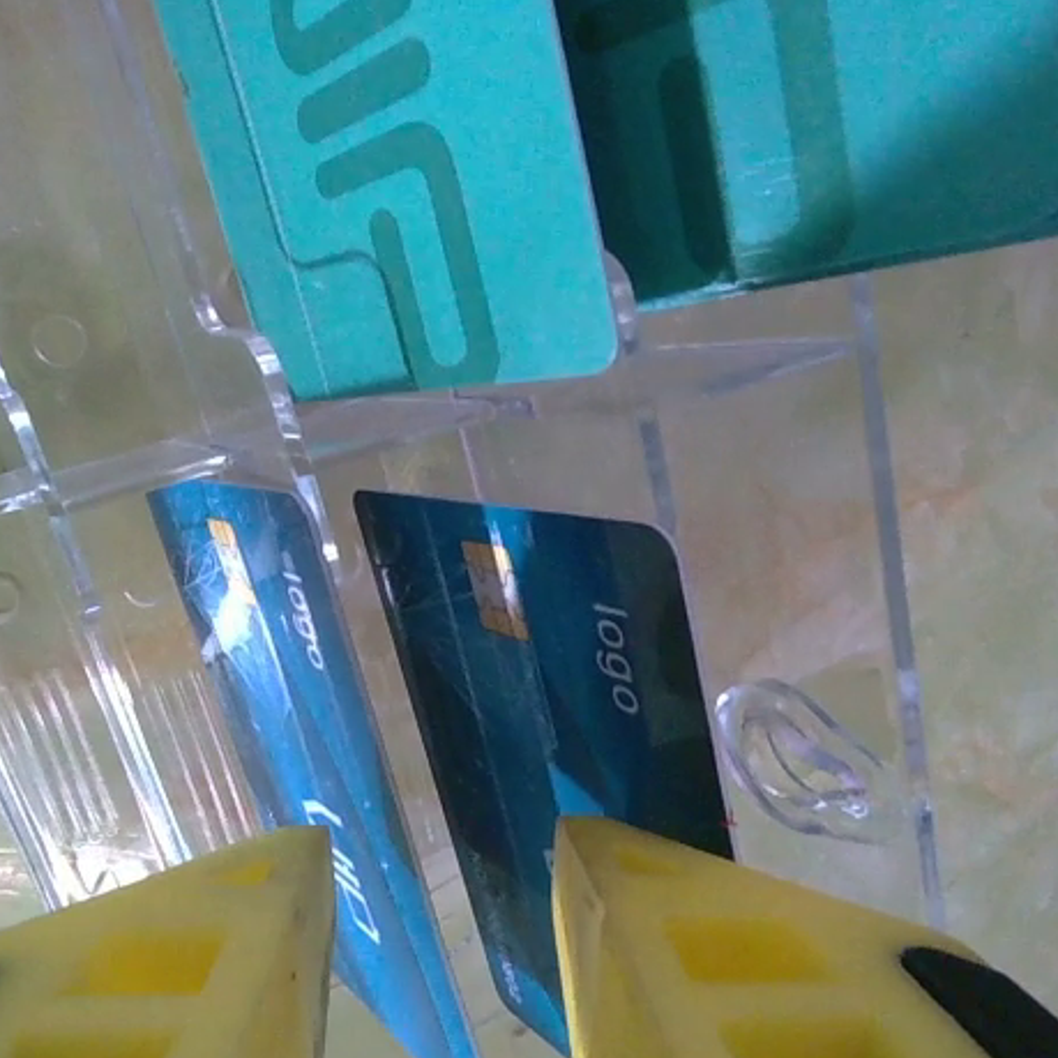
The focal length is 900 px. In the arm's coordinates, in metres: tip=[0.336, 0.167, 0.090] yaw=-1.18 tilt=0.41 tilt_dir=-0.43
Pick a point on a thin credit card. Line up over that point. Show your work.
Thin credit card: pixel (542, 632)
Going straight down, the gripper lands at: (408, 804)
Offset right in the image: about 0.011 m
Offset up in the image: about 0.024 m
Image right, in the arm's axes = (cos(yaw), sin(yaw)) = (cos(-1.18), sin(-1.18)) = (0.381, -0.925)
Image up, in the arm's axes = (-sin(yaw), cos(yaw)) = (0.925, 0.381)
Move = offset right * image right + offset up * image up = 0.011 * (0.381, -0.925) + 0.024 * (0.925, 0.381) = (0.026, -0.001) m
New position = tip + move = (0.336, 0.167) + (0.026, -0.001) = (0.362, 0.166) m
Length of the move = sqrt(0.026^2 + (-0.001)^2) = 0.026 m
Lined up before the move (within 0.02 m)? 0.026 >= 0.02, so no
